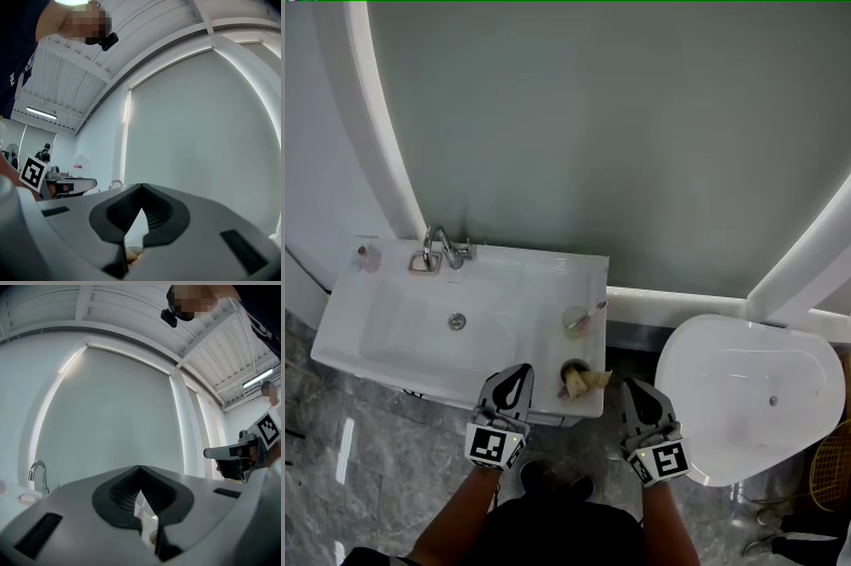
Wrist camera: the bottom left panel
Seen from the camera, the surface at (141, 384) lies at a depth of 1057 mm.
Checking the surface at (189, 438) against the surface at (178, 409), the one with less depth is the surface at (189, 438).
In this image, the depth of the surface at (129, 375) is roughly 1018 mm.
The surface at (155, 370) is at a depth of 1355 mm.
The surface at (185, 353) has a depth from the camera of 1206 mm.
